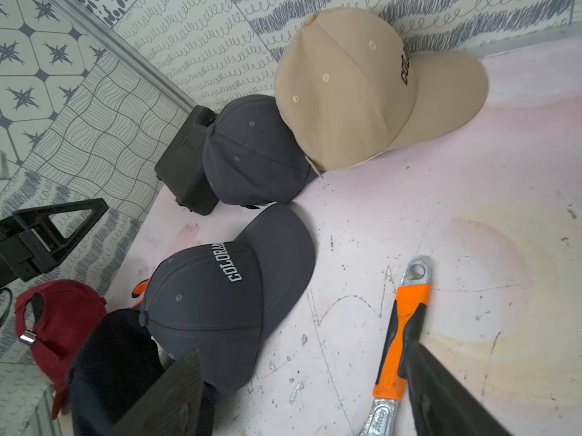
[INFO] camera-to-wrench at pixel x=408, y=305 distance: 248 mm
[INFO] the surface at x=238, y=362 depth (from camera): 315 mm
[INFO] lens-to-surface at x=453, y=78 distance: 324 mm
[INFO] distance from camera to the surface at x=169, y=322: 307 mm
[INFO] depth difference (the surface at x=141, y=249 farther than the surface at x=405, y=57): 364 mm
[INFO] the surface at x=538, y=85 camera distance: 265 mm
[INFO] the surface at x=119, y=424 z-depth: 69 mm
